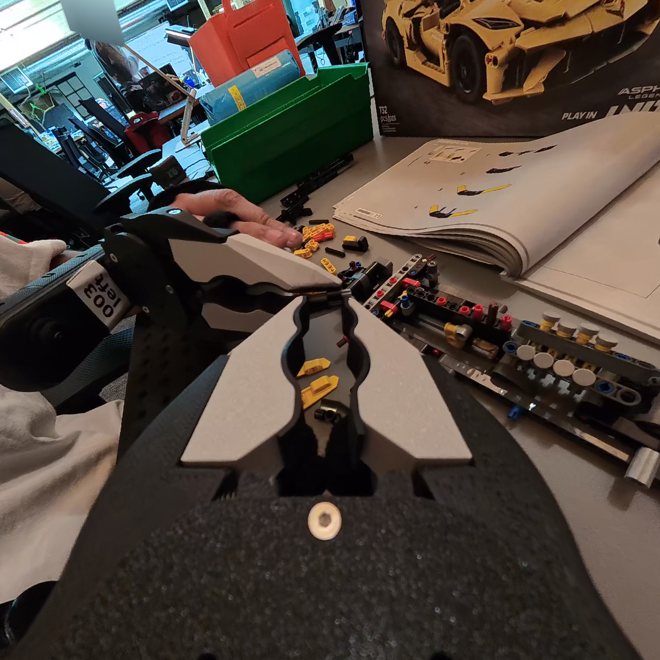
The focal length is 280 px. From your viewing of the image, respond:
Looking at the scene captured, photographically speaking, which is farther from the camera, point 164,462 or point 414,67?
point 414,67

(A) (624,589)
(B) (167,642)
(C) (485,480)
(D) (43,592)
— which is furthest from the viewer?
(D) (43,592)

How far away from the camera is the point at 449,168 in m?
0.35

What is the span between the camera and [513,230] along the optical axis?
0.20 m

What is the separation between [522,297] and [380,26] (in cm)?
43.6

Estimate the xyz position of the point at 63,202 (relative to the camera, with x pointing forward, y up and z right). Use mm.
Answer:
(1001, 462, -964)

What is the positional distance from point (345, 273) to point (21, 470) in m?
0.30

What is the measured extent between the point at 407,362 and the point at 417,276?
149 millimetres

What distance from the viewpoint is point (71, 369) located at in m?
0.16

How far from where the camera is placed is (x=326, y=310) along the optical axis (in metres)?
0.15

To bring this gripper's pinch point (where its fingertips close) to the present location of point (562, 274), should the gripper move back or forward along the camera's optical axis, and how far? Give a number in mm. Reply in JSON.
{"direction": "forward", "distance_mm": 50}

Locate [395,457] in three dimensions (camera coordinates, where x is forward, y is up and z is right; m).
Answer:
(0.065, -0.030, 0.016)

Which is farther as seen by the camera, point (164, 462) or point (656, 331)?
point (656, 331)

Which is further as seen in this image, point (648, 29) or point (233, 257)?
point (648, 29)

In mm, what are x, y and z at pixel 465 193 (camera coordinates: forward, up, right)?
(284, 140, 139)

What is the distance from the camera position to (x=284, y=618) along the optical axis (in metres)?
0.04

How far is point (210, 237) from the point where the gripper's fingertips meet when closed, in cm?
7.2

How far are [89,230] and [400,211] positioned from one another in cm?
122.4

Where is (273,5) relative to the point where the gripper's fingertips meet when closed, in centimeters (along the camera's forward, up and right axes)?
(86.5, 117.6, -20.6)

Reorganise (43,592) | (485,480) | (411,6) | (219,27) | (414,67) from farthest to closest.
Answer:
(219,27)
(414,67)
(411,6)
(43,592)
(485,480)

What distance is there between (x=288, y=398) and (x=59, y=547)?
0.23m

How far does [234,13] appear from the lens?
97.2 centimetres

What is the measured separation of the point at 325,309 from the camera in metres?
0.15

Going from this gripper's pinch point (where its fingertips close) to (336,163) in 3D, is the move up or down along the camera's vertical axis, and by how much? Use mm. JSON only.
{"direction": "up", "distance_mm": 256}

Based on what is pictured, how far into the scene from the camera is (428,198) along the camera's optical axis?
31.9cm

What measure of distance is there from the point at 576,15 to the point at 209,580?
45.2 cm

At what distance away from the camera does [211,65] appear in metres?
1.18
